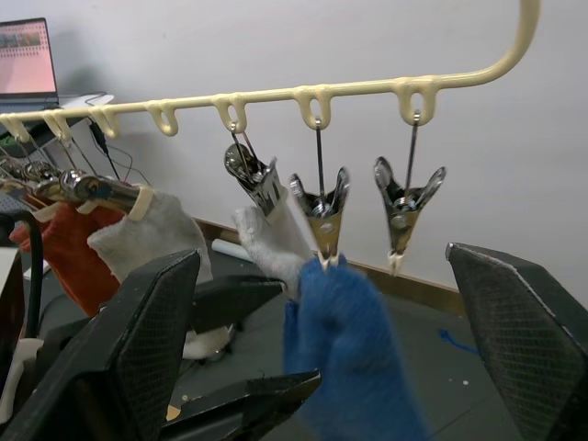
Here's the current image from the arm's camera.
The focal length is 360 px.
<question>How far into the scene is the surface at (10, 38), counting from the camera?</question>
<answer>104.1cm.</answer>
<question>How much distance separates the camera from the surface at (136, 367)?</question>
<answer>6.5cm.</answer>
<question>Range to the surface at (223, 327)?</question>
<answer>19.8cm.</answer>
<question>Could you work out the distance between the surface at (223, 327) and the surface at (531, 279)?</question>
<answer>15.9cm.</answer>
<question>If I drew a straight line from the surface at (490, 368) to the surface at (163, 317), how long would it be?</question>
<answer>7.6cm.</answer>
